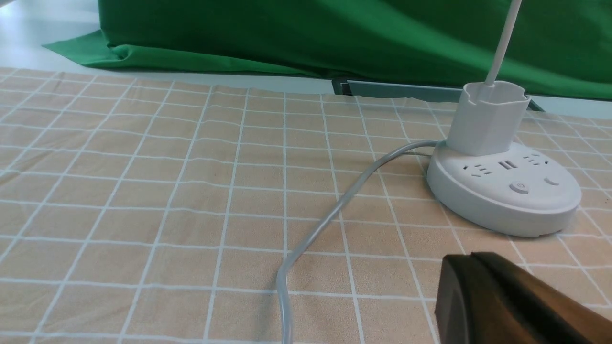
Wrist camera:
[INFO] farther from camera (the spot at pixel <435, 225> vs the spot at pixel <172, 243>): the spot at pixel <435, 225>
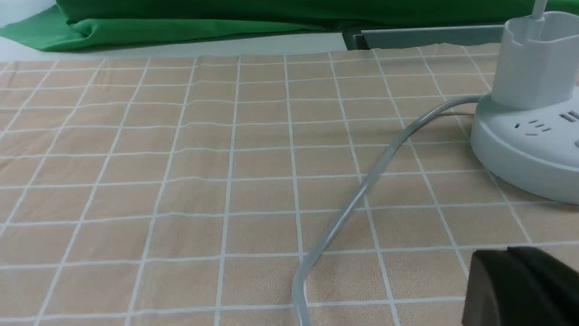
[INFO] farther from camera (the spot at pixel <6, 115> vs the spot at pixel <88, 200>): the spot at pixel <6, 115>
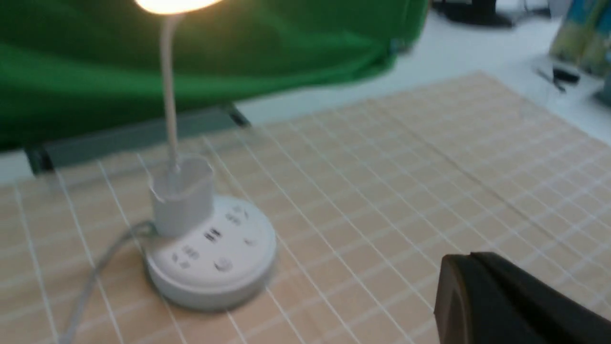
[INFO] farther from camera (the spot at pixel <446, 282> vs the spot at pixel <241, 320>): the spot at pixel <241, 320>
